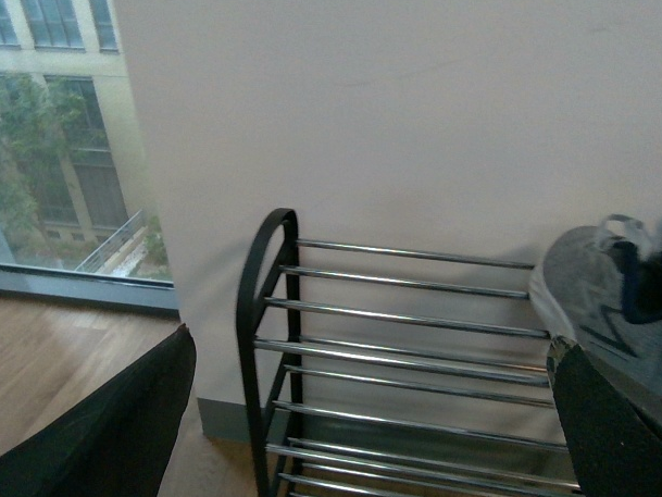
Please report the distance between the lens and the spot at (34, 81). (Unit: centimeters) roughly 105.6 centimetres
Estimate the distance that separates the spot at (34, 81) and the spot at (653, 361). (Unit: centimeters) roughly 131.3 centimetres
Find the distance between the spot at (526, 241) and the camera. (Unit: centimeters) roughly 50.9 centimetres
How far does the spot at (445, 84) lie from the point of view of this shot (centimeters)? roughly 44.6 centimetres
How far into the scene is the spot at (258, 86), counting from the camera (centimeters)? roughly 47.5 centimetres
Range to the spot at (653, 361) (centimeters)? roughly 30.3 centimetres
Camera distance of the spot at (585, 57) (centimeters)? roughly 41.5 centimetres
